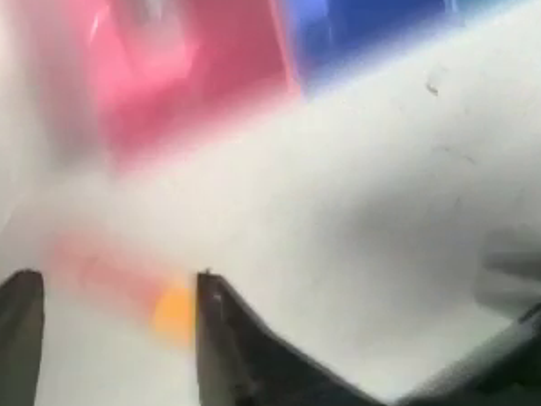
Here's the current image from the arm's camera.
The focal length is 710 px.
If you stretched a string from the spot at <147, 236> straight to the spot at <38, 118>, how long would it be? Straight line: 2.9 inches.
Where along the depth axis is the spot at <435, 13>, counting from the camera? Roughly 11.2 inches.
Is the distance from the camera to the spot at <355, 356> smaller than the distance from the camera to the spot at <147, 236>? no
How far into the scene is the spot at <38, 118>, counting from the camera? The camera is 10.6 inches from the spot at <38, 118>.
